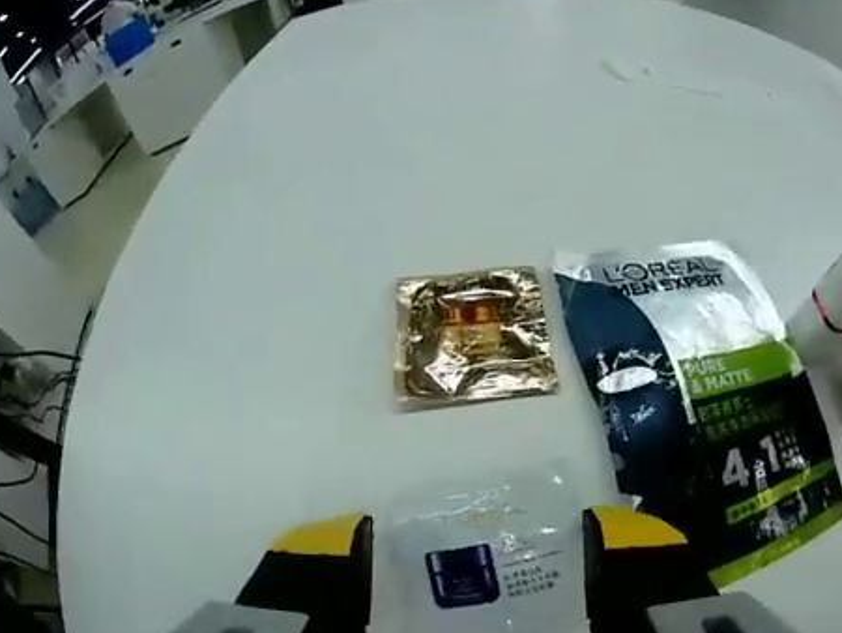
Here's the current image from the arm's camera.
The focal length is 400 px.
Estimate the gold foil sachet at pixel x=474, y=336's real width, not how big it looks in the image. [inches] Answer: 2.5
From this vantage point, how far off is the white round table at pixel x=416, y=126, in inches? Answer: 9.9
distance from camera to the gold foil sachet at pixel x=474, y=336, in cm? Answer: 16.3
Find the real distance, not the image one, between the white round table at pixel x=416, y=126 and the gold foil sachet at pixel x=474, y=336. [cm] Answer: 17.7
